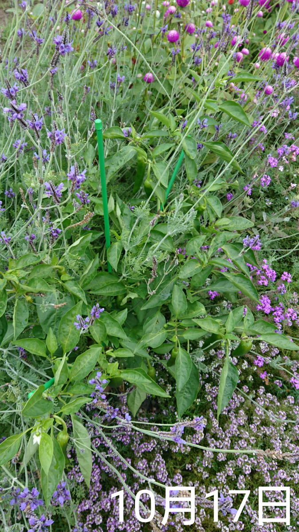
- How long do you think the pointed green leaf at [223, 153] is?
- 8.9 centimeters end to end.
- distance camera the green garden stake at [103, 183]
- Close to 75.1 centimeters.
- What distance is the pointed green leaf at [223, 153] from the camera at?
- Close to 84.1 centimeters.
